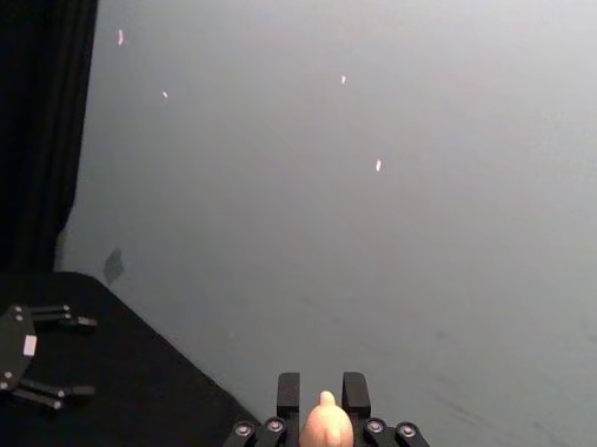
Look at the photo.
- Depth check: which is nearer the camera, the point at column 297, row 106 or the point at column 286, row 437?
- The point at column 286, row 437
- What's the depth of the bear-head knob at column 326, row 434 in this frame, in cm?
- 12.6 cm
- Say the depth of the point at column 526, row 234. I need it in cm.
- 41.1 cm
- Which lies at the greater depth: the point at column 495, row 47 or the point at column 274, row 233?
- The point at column 274, row 233
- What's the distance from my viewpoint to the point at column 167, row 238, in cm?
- 75.2 cm
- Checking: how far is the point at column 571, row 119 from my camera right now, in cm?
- 39.2 cm
